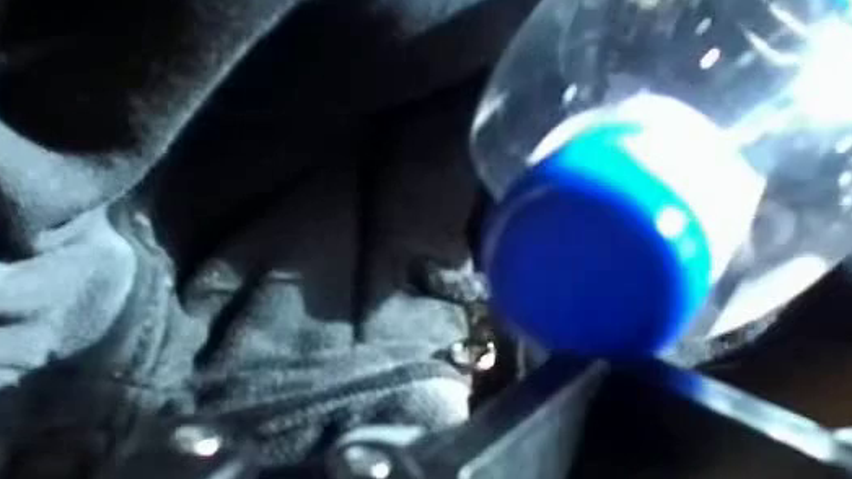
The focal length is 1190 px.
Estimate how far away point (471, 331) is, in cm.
27.3
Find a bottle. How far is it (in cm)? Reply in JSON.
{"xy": [691, 237], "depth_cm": 15.1}
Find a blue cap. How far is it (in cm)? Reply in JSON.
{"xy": [597, 240], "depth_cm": 15.4}
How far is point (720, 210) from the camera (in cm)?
15.8
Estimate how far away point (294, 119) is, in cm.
24.3
